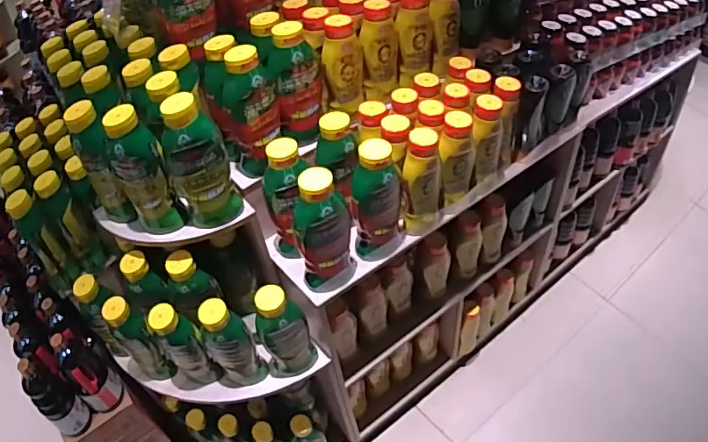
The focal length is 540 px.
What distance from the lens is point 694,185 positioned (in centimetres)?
220.5

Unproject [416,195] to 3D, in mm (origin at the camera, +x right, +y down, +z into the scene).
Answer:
(112, -46, 974)

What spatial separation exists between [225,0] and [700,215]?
6.930 ft

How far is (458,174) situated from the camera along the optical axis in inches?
40.40

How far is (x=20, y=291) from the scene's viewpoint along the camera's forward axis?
1180 millimetres

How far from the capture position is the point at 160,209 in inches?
34.30

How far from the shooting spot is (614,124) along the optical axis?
4.887ft

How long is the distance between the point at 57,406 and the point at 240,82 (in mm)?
795

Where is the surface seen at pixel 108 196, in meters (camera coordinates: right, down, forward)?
(-0.431, -0.054, 0.880)

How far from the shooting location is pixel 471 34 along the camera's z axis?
1163 millimetres

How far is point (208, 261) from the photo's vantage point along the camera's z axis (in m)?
0.983

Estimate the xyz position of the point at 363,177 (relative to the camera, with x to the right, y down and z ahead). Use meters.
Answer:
(0.015, -0.072, 0.888)

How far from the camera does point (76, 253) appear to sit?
39.56 inches

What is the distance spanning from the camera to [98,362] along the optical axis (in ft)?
3.467
